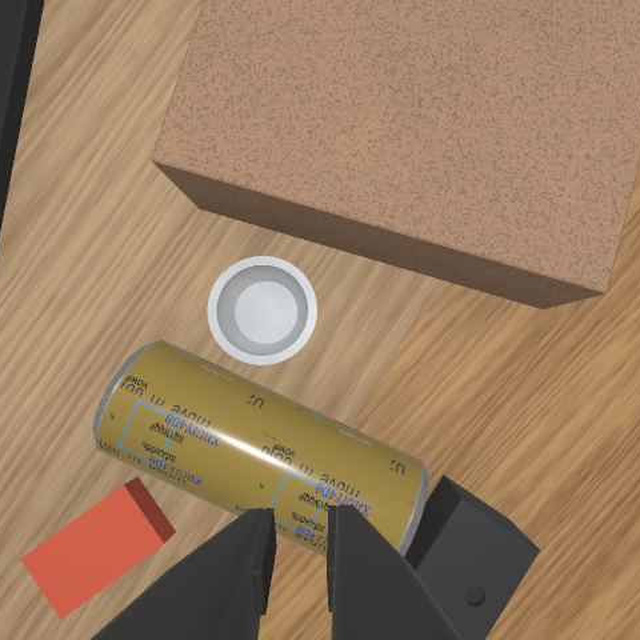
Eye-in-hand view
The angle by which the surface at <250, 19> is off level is 0 degrees.
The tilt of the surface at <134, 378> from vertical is 65 degrees.
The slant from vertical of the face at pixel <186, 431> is 86 degrees.
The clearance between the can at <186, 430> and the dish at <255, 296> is 0.3 inches.
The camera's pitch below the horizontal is 85 degrees.
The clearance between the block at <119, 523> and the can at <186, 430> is 0.6 inches.
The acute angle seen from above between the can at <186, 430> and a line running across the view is 25 degrees.
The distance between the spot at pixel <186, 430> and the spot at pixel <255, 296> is 3.1 inches.
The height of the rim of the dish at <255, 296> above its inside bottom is 0.5 inches.
